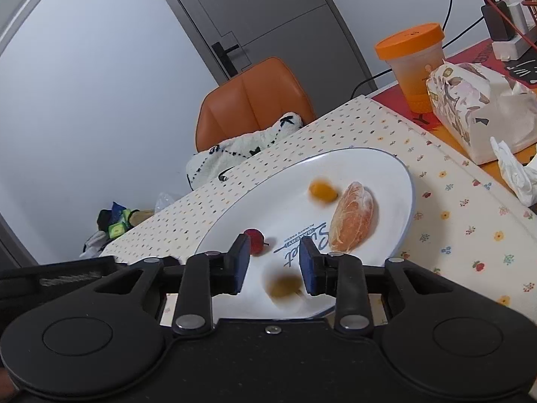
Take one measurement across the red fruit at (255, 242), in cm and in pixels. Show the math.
Real span ≈ 2.4 cm
Opposite edges: (252, 228), (259, 253)
Span in pixels = sqrt((259 - 252)^2 + (253 - 228)^2) = 26 px
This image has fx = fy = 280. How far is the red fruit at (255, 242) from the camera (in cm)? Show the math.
Depth = focal length * real span / span in pixels = 280 * 2.4 / 26 = 25.8 cm
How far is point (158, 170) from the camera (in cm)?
180.9
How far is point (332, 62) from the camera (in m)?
1.616
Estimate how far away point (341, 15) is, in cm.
149.4
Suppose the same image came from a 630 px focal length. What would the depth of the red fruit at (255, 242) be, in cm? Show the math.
Depth = focal length * real span / span in pixels = 630 * 2.4 / 26 = 58.2 cm
